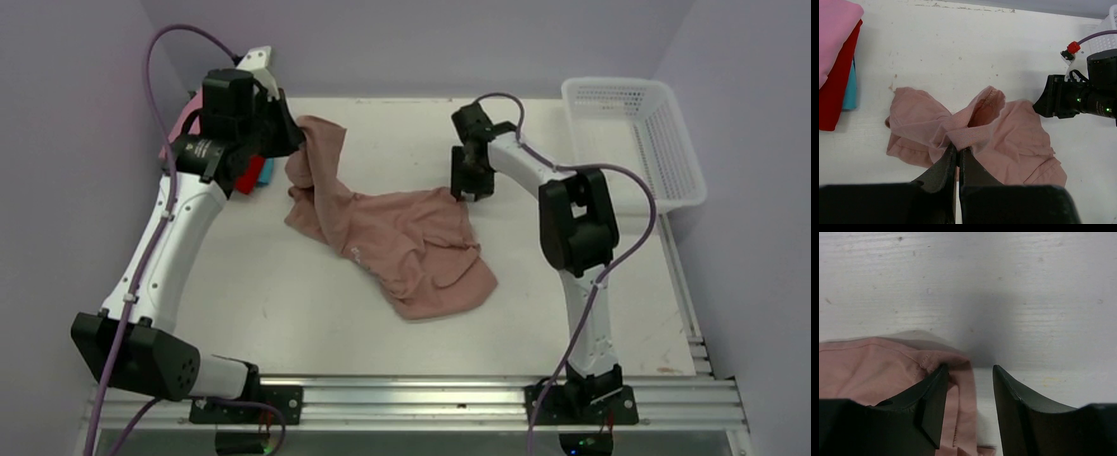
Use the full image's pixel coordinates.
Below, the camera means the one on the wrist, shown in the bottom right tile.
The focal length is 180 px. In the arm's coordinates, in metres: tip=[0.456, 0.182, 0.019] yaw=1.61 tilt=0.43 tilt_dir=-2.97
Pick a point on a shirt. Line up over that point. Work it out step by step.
Shirt: pixel (889, 371)
Spot straight below the gripper: (970, 365)
Error right in the image ≈ -0.072 m
Error up in the image ≈ -0.010 m
Image right, in the arm's axes = (cos(yaw), sin(yaw)) = (cos(1.61), sin(1.61)) = (-0.039, 0.999)
Image up, in the arm's axes = (-sin(yaw), cos(yaw)) = (-0.999, -0.039)
Move = error right × image right + error up × image up = -0.072 × (-0.039, 0.999) + (-0.010) × (-0.999, -0.039) = (0.013, -0.072) m
Target = tip + move = (0.456, 0.182) + (0.013, -0.072) = (0.469, 0.110) m
Length of the move = √(0.013² + (-0.072)²) = 0.073 m
Lined up to begin with (within 0.02 m)? 0.073 ≥ 0.02, so no
